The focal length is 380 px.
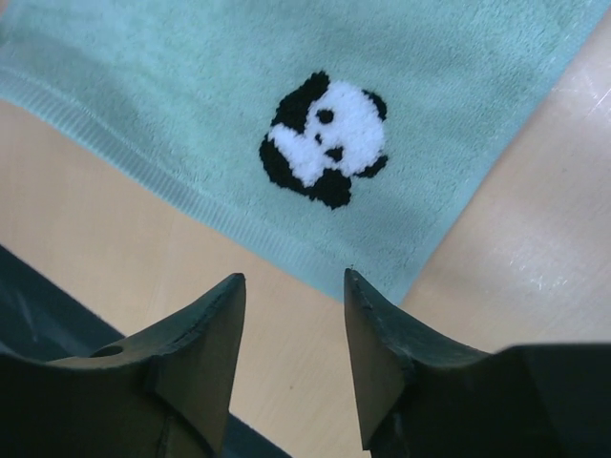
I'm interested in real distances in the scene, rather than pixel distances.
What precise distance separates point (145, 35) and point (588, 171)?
21.1 centimetres

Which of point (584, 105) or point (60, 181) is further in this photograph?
point (60, 181)

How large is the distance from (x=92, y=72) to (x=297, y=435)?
270 millimetres

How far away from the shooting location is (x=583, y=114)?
0.138m

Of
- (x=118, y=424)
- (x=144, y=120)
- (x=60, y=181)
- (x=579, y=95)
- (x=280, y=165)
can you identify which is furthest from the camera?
(x=60, y=181)

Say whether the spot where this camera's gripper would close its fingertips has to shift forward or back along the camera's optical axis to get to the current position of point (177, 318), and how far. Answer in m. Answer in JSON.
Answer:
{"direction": "back", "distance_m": 0.053}

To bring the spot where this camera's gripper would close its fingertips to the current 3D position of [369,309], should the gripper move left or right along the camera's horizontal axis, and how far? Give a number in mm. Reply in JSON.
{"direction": "right", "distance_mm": 22}

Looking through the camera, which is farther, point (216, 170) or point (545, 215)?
point (216, 170)

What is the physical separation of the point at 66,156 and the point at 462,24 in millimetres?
251

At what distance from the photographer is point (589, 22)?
5.03 inches

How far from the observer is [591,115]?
137mm

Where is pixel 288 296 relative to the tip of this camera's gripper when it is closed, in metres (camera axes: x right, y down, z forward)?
(-0.006, 0.019, 0.075)

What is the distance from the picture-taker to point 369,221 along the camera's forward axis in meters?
0.182

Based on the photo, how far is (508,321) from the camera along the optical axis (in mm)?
178

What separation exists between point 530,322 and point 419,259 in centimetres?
5.9

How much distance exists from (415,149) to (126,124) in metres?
0.162

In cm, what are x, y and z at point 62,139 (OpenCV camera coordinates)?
(-16.3, -6.1, 24.9)

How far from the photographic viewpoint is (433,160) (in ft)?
0.524

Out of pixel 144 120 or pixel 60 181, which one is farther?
pixel 60 181

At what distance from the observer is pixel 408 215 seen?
0.173m

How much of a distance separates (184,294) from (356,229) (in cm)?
13.8

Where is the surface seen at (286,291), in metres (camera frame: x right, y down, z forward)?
(-0.012, 0.035, 0.223)

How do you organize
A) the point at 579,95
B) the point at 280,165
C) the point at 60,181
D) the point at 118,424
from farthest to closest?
the point at 60,181 → the point at 280,165 → the point at 579,95 → the point at 118,424

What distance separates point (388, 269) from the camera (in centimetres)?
18.9

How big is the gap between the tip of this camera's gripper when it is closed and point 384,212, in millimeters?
57

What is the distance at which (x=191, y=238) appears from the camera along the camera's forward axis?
0.238 meters

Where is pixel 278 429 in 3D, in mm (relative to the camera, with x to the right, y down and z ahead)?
(-21, 145, 274)
